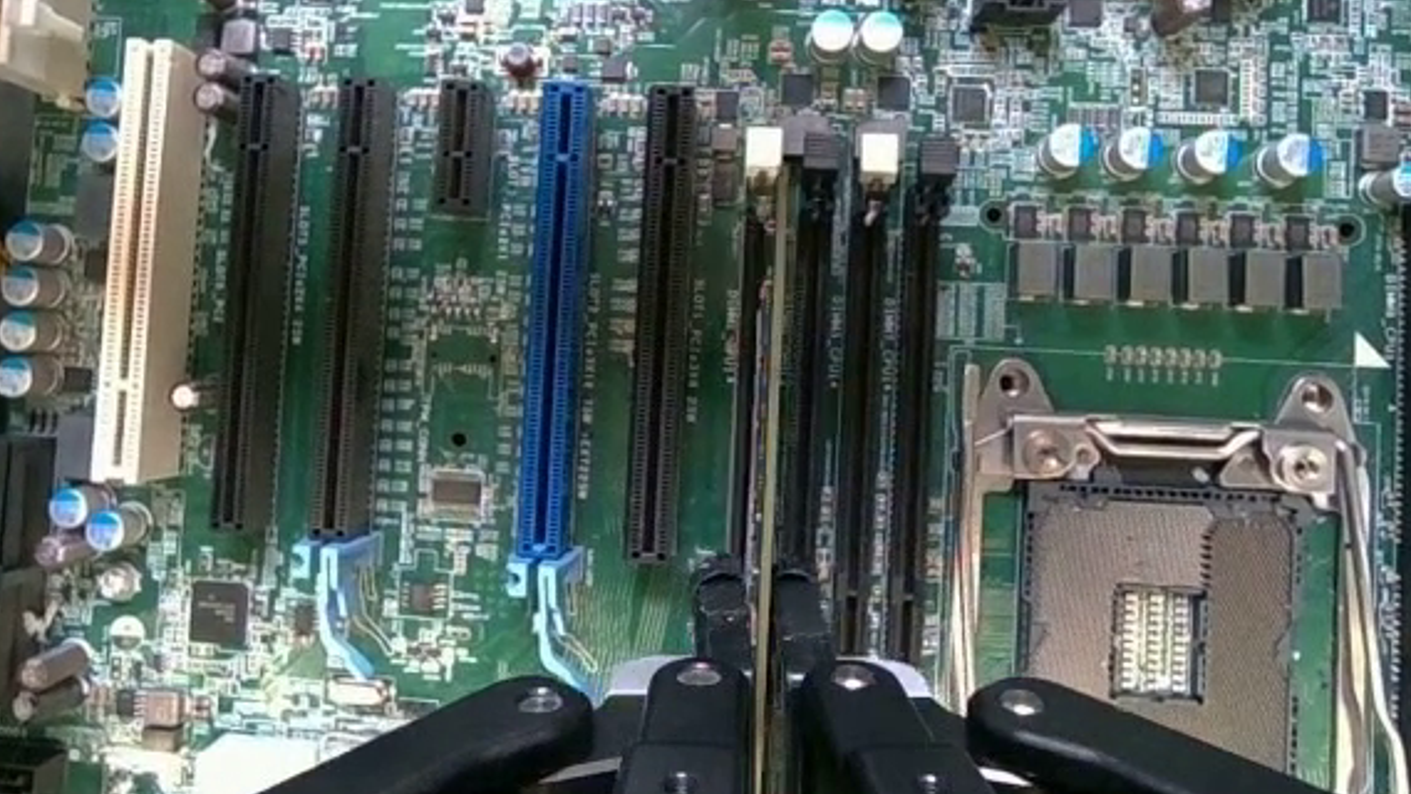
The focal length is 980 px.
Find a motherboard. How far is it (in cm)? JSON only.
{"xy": [641, 239], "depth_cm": 18.7}
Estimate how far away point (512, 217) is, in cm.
19.6
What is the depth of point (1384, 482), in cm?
18.0
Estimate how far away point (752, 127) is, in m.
0.19
